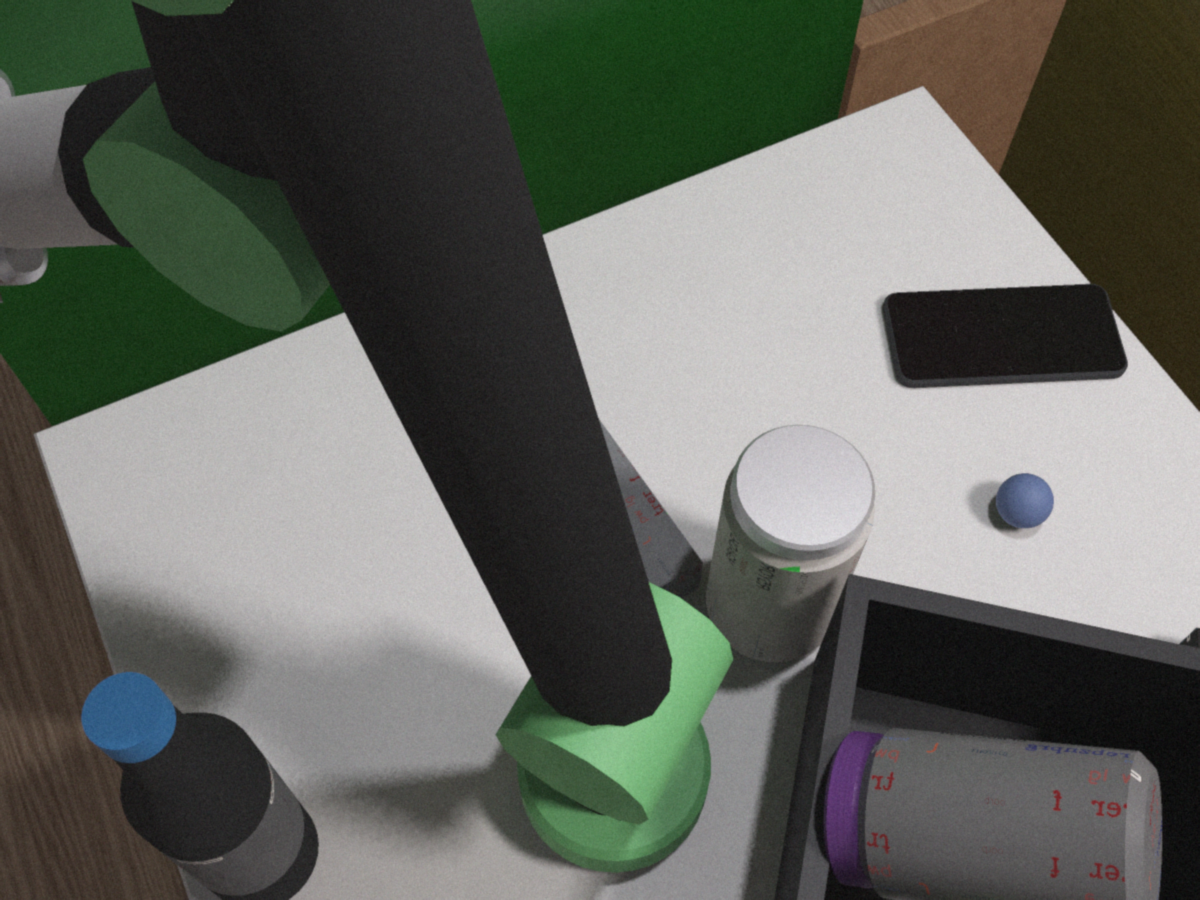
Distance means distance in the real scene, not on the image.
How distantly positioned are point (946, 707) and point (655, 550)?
182 millimetres

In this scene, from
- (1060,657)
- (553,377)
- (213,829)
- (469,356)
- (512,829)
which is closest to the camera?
(469,356)

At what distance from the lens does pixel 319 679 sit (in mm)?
738

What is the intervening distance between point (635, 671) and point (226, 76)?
0.996 ft

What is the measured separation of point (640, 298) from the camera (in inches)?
34.15

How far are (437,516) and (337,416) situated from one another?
9.7cm

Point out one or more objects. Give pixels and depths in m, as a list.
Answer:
- bottle (202, 792): 0.540 m
- ball (1025, 500): 0.759 m

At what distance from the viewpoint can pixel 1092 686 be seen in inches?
25.89

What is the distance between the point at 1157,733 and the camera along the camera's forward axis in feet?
2.260

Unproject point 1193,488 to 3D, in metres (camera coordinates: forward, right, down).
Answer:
(0.797, 0.360, 0.023)

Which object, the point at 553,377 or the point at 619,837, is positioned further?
the point at 619,837

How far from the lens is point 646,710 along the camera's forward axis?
1.811 ft

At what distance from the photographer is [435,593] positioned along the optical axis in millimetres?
764

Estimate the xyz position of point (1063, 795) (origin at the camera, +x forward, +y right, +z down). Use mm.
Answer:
(523, 184, 137)

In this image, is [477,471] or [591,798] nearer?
[477,471]

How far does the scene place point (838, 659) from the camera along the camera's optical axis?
2.025 feet

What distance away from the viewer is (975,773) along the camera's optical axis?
0.544 metres

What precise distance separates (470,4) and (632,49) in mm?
666
